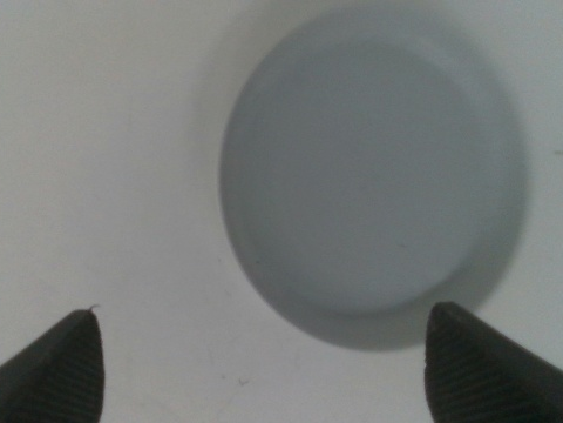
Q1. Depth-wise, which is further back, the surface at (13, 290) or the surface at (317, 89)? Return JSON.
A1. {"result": "surface at (317, 89)"}

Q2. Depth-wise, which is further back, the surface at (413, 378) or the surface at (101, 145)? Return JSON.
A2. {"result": "surface at (413, 378)"}

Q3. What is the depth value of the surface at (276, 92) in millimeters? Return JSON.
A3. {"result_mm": 296}

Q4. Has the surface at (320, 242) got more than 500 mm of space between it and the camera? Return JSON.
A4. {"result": false}

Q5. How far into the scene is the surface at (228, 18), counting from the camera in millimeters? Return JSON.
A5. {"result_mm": 292}

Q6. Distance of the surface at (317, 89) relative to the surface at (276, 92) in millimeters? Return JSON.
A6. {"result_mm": 24}

